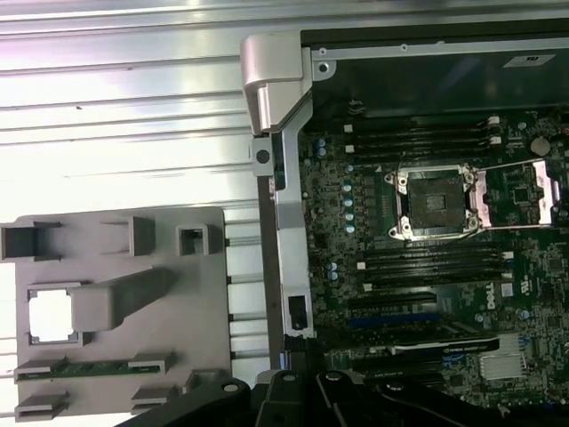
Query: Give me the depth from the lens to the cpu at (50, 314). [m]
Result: 0.346 m
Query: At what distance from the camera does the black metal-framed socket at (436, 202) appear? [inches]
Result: 14.1 in
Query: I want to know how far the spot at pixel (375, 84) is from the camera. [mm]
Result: 271 mm
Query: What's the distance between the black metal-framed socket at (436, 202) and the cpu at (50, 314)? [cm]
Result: 40.4 cm
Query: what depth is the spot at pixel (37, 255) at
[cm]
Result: 33.2 cm
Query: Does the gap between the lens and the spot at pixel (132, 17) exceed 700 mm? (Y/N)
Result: N
